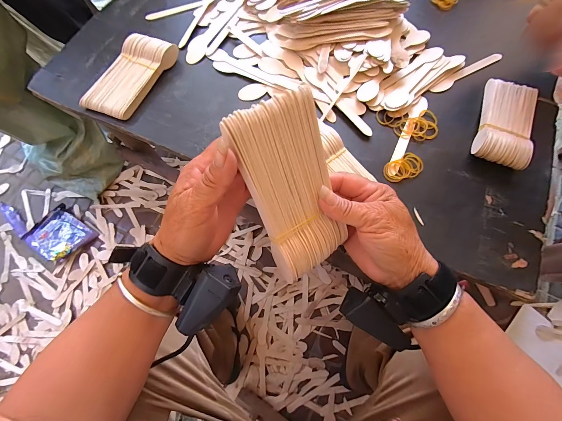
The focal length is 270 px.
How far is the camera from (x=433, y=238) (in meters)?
0.354

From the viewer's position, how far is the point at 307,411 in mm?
678

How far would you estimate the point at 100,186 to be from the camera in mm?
844

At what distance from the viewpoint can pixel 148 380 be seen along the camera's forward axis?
11.31 inches

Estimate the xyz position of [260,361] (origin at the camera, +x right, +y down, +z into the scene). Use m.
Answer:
(-0.053, 0.398, 0.697)

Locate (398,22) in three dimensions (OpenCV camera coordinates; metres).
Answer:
(0.215, -0.345, 0.488)

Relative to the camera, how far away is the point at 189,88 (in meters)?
0.448

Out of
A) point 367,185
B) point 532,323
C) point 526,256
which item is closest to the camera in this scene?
point 367,185

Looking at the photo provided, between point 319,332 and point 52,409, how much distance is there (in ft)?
2.005

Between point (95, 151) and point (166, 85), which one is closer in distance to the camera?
point (166, 85)

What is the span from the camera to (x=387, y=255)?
0.762ft

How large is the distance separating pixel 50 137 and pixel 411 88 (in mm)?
907

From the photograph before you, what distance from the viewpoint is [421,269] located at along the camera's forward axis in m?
0.232

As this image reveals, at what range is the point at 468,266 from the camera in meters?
0.347

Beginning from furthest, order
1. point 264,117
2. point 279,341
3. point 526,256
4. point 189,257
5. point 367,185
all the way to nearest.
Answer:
point 279,341
point 526,256
point 367,185
point 189,257
point 264,117

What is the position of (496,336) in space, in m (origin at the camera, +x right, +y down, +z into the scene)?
(0.181, 0.106, 0.223)

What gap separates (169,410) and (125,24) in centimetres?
63.9

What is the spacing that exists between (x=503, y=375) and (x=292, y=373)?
0.581 meters

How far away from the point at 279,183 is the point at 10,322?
3.199ft

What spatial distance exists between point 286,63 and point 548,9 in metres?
0.427

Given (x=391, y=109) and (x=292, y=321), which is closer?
(x=391, y=109)

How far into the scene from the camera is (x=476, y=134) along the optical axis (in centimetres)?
41.6

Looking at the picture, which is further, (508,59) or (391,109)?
(508,59)
